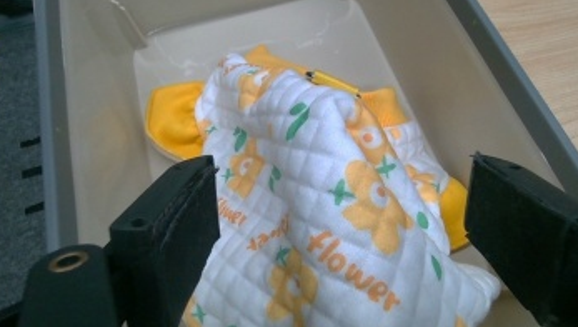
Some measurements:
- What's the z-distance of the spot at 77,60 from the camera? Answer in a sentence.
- From the lens, the spot at 77,60 is about 7.0 inches away.
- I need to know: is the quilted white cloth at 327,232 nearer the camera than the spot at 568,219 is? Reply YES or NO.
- NO
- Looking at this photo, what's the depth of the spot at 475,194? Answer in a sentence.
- The camera sees the spot at 475,194 at a depth of 3.7 inches.
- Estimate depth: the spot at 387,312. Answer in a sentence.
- Judging by eye, the spot at 387,312 is 4.0 inches from the camera.
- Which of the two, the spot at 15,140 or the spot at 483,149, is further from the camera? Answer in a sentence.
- Of the spot at 15,140 and the spot at 483,149, the one sitting further away is the spot at 15,140.
